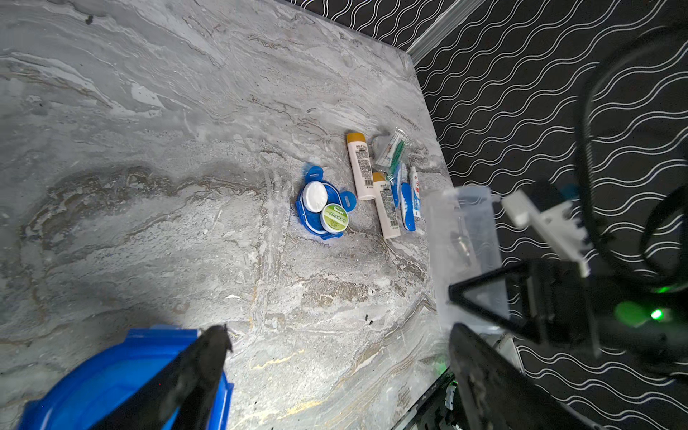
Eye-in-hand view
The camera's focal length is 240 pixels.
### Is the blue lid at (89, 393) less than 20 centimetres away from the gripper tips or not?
yes

